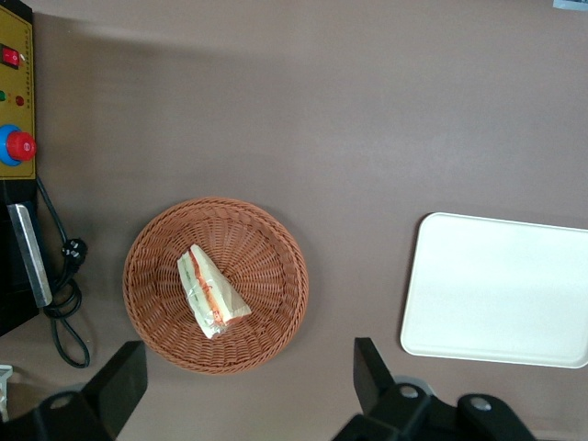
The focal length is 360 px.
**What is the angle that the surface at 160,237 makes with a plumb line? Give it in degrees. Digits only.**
34

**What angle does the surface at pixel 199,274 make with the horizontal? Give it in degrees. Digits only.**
44

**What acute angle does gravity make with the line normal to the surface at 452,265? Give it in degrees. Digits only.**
0

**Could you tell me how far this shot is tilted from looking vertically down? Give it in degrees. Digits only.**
8

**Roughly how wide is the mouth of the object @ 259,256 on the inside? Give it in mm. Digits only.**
276

